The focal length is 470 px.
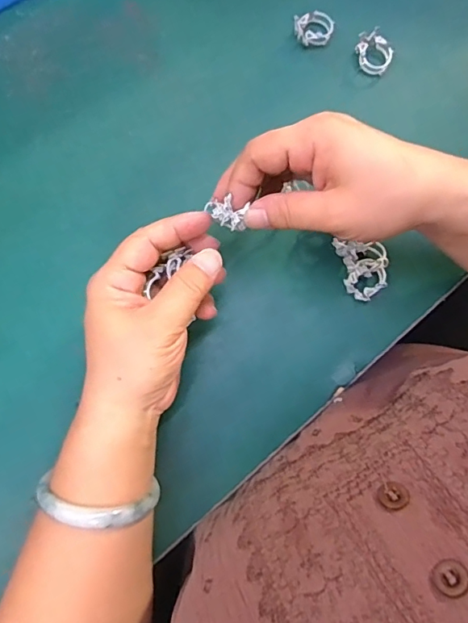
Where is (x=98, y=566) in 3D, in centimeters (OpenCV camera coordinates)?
(-7.3, 13.5, 26.2)

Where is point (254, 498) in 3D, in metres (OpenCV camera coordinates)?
(0.011, 0.097, 0.255)

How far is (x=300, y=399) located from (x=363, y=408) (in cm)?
4.5

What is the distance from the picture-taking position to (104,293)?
0.847 ft

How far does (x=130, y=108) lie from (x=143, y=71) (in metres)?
0.034

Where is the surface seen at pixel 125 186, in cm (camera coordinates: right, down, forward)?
(-8.3, -9.7, 35.3)

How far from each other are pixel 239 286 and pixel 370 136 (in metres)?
0.149

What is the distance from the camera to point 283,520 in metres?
0.231

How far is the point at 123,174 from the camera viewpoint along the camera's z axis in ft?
1.165

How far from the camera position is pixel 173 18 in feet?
1.218

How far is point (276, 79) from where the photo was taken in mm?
358

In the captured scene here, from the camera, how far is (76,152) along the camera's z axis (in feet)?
1.178

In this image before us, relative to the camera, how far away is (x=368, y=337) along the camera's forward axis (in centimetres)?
33.5

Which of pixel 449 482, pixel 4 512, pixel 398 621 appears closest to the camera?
pixel 398 621

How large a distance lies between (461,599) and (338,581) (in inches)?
1.75

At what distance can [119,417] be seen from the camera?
0.255 meters

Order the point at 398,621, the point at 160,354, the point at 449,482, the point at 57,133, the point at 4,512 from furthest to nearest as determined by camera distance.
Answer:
the point at 57,133, the point at 4,512, the point at 160,354, the point at 449,482, the point at 398,621

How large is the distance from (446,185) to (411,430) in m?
0.124

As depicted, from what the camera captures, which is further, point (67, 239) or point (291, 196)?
point (67, 239)

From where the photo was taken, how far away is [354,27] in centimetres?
36.6

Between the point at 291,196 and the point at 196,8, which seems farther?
the point at 196,8

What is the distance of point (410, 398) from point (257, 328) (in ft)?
0.381

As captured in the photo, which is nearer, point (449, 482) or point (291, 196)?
point (449, 482)
